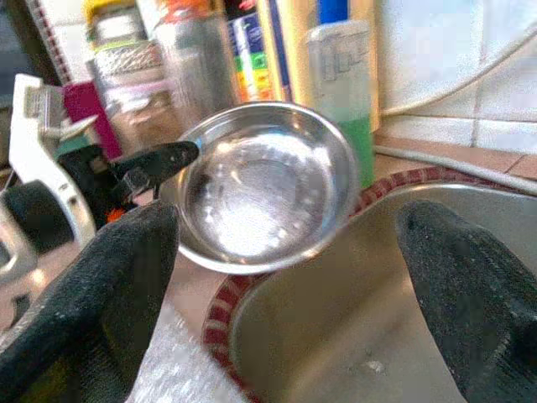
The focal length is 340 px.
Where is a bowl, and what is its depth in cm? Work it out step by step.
Location: (264, 192)
Opposite edges: (175, 195), (358, 179)
Span in pixels = sqrt((358 - 175)^2 + (195 - 179)^2) = 184 px
Physical span ≈ 14.7 cm
Depth = focal length * physical span / span in pixels = 340 * 14.7 / 184 = 27.2 cm
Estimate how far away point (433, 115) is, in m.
0.448
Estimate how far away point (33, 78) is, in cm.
22.4
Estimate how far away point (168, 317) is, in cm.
22.7
